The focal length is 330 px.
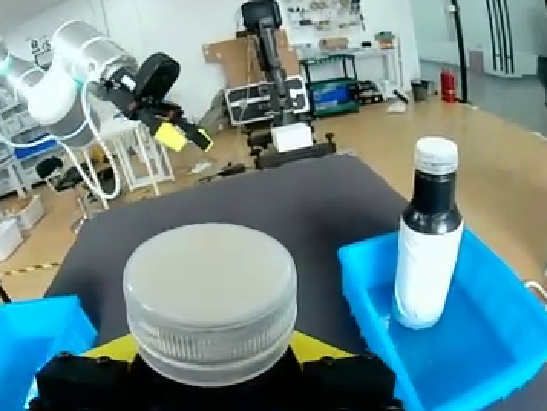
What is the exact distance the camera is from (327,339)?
1.115 ft

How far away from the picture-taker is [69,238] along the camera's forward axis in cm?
222.2

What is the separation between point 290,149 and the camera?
2.593 metres

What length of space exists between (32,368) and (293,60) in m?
3.704

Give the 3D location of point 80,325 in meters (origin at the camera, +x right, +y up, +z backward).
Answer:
(-0.241, -0.154, -0.338)

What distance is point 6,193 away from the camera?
3524mm

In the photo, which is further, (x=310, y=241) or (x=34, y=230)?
(x=34, y=230)

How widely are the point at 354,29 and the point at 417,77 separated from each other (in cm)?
126.0

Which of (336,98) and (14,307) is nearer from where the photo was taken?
(14,307)

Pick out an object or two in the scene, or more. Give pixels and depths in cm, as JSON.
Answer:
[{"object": "grey cap", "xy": [212, 302], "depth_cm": 7.1}]

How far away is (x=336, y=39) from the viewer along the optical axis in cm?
408.2

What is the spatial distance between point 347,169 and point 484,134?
2.914 metres

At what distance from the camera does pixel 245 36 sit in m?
3.768

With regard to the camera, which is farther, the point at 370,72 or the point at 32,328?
the point at 370,72

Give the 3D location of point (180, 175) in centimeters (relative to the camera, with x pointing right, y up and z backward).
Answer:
(-89.4, 29.3, -302.7)

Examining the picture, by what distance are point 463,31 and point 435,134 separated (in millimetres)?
1747

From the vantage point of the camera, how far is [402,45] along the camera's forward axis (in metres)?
4.249

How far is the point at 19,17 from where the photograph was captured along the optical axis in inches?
107.38
